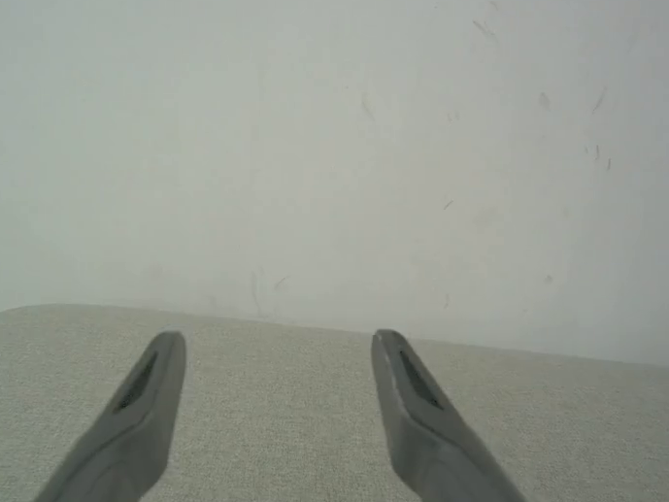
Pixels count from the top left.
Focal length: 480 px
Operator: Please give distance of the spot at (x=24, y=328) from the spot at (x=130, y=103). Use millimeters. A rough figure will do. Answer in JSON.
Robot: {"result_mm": 298}
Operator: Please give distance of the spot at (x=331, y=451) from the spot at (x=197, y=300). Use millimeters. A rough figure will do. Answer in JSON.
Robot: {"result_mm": 416}
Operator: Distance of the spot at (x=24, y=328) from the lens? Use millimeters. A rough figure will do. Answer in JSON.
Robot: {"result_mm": 456}
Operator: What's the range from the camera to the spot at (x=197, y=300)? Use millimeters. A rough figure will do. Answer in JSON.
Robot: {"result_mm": 685}
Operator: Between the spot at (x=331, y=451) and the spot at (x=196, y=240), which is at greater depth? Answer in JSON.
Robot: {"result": "spot at (x=196, y=240)"}
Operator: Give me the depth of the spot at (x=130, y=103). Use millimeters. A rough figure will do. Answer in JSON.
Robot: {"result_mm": 583}
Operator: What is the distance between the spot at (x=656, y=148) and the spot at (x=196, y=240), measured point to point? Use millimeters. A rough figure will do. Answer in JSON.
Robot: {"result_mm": 589}
